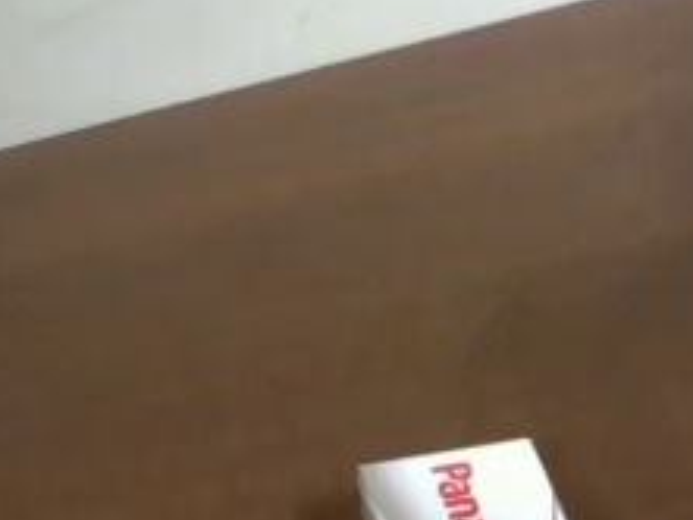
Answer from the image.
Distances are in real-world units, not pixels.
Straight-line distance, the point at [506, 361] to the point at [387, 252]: 0.09 meters.
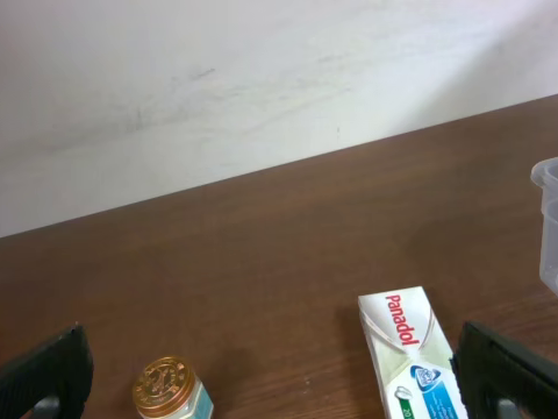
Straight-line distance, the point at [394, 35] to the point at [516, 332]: 0.45 meters.
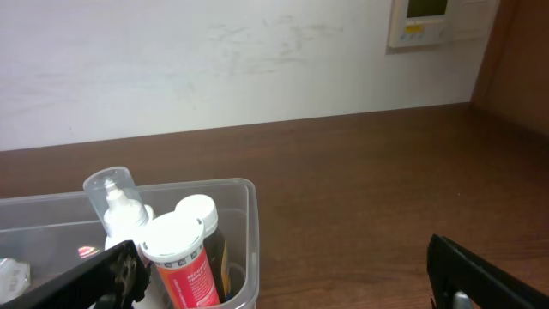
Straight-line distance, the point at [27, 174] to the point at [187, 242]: 0.53 meters.
